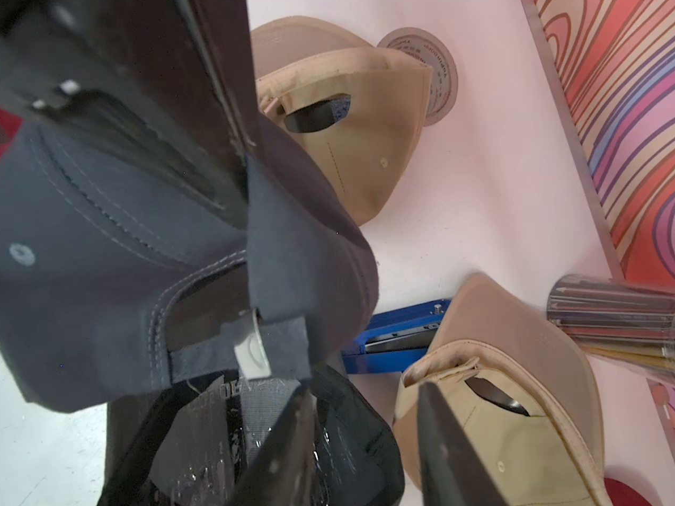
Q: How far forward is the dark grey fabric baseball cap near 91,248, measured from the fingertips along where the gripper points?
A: 1.8 in.
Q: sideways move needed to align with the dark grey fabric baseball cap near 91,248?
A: 4.0 in to the left.
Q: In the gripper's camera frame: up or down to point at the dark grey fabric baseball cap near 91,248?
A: Up.
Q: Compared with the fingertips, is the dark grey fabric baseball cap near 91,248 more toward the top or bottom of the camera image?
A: Top.
